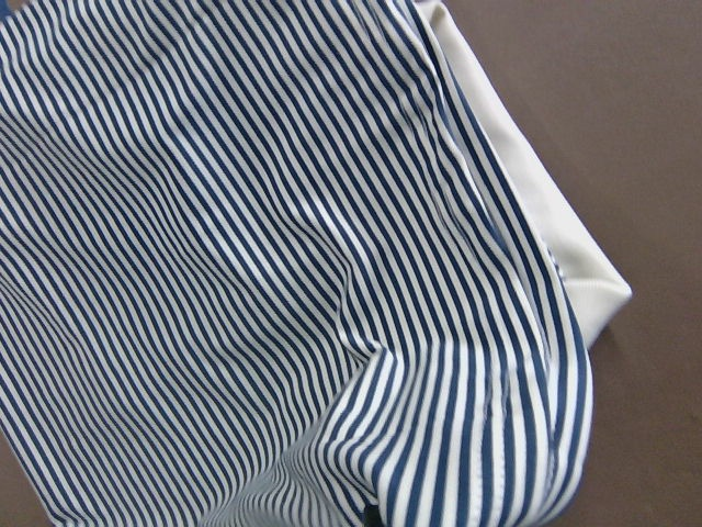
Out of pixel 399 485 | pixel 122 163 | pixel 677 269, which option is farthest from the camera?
pixel 122 163

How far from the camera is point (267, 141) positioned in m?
0.26

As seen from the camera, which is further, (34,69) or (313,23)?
(34,69)

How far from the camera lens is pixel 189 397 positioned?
282 millimetres

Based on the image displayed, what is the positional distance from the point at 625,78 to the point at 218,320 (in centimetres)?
23.3

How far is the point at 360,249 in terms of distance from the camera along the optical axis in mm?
256

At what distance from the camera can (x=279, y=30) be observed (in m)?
0.26

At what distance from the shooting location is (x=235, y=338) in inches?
10.70

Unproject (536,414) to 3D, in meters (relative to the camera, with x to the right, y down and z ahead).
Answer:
(0.076, 0.062, 0.208)

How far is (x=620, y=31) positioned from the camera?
0.765 feet

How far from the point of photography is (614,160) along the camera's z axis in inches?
9.36

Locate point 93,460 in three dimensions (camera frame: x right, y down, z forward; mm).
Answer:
(-152, 117, 298)

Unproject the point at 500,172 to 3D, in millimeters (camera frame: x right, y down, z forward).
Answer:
(69, -42, 237)

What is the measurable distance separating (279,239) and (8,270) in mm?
168

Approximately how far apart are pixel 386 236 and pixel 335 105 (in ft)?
0.23

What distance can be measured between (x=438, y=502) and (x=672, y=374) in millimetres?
138

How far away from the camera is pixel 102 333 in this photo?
29.0 cm

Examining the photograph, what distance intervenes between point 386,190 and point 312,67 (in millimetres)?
72

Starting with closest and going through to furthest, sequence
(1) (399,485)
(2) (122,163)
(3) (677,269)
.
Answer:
1. (1) (399,485)
2. (3) (677,269)
3. (2) (122,163)

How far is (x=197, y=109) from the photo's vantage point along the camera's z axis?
10.53 inches

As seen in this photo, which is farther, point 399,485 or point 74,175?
point 74,175

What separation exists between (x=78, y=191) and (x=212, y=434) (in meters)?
0.15
